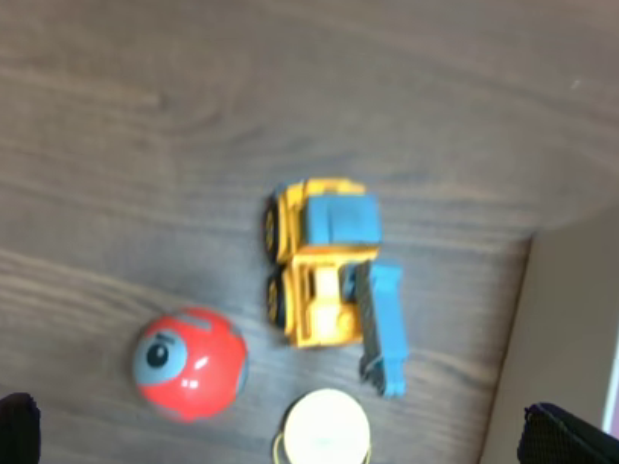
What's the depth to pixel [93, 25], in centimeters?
Its depth is about 31.7 cm.
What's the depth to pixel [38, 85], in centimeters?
Its depth is about 29.9 cm.
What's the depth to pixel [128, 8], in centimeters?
Its depth is about 32.6 cm.
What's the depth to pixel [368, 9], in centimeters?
Its depth is about 36.9 cm.
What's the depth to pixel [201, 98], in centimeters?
Its depth is about 32.2 cm.
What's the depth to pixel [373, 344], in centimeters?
Its depth is about 22.4 cm.
